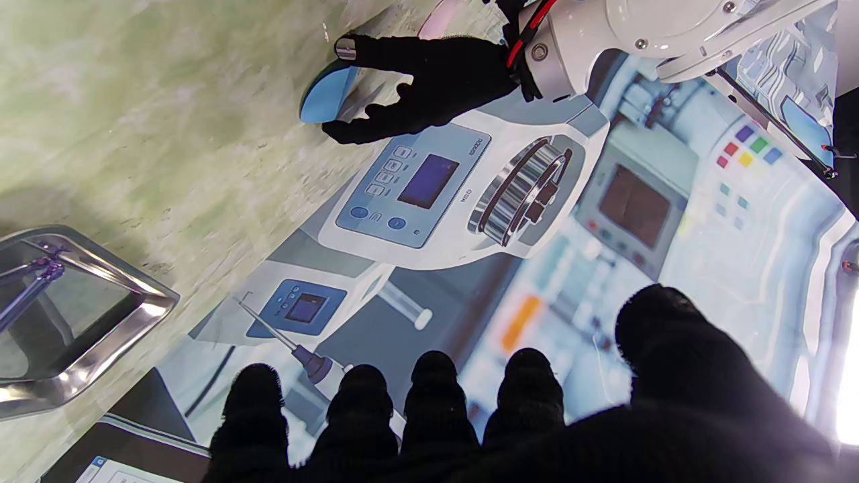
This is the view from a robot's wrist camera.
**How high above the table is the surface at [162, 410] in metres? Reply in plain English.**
It's 0.037 metres up.

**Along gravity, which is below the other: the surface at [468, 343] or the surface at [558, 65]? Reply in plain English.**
It's the surface at [558, 65].

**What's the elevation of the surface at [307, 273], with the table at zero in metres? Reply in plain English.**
Its height is 0.052 metres.

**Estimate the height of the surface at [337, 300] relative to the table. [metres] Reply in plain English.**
It's 0.118 metres up.

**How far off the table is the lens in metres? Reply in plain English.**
It's 0.139 metres up.

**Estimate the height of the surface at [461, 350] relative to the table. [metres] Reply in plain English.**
It's 0.332 metres up.

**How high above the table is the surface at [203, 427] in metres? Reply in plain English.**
Its height is 0.094 metres.

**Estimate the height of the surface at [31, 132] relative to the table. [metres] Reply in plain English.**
It's 0.000 metres up.

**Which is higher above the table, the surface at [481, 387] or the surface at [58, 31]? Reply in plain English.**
It's the surface at [481, 387].

